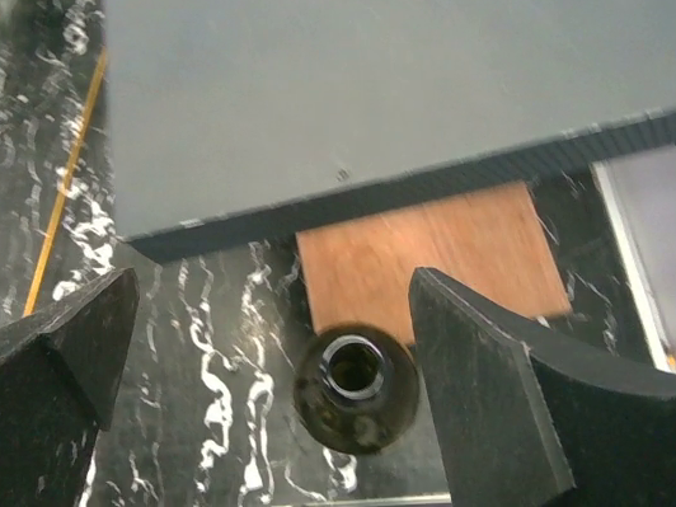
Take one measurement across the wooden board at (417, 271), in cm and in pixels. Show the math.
Physical size ≈ 22.2 cm
Endpoints: (307, 294), (548, 246)
Size in pixels = √((548 - 307)² + (294 - 246)²) = 246 px
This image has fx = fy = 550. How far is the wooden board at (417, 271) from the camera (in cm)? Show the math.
Depth = focal length · physical size / size in pixels = 550 · 22.2 / 246 = 49.6 cm
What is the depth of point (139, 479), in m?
0.480
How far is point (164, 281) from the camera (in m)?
0.543
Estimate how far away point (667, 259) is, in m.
0.473
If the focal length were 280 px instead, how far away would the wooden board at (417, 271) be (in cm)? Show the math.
Depth = focal length · physical size / size in pixels = 280 · 22.2 / 246 = 25.3 cm
